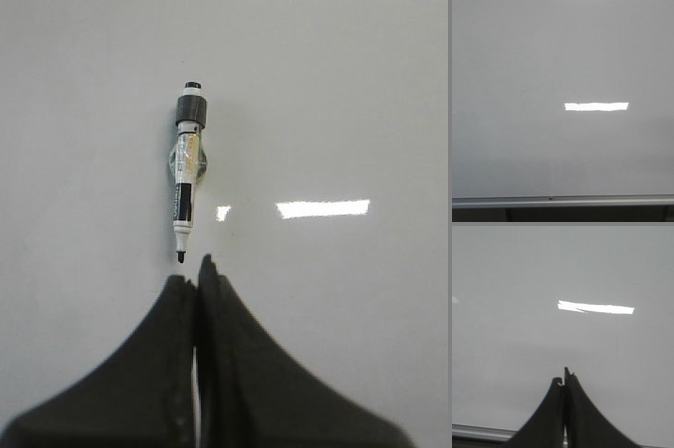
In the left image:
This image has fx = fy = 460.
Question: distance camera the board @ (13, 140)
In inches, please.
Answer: 14.0 inches

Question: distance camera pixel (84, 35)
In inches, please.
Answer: 14.6 inches

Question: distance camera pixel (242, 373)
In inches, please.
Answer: 3.0 inches

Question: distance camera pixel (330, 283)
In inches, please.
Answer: 14.3 inches

